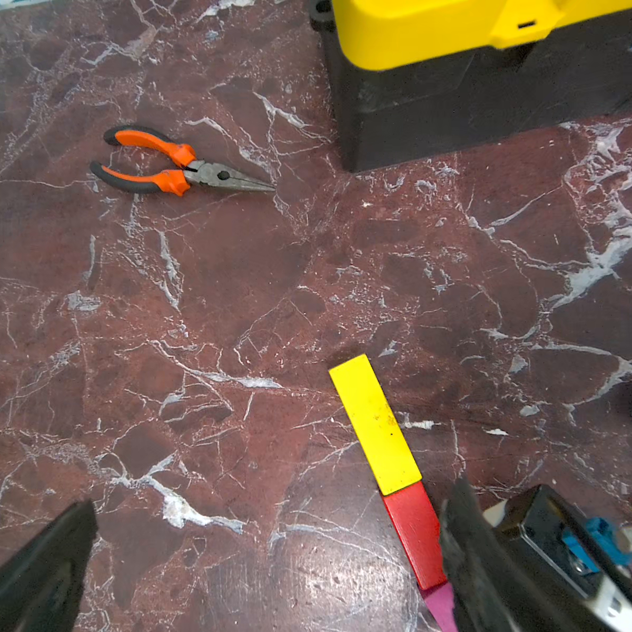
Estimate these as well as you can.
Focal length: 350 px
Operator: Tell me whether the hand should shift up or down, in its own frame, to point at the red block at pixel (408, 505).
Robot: Down.
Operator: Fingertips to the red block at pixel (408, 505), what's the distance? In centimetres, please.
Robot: About 19.5 centimetres.
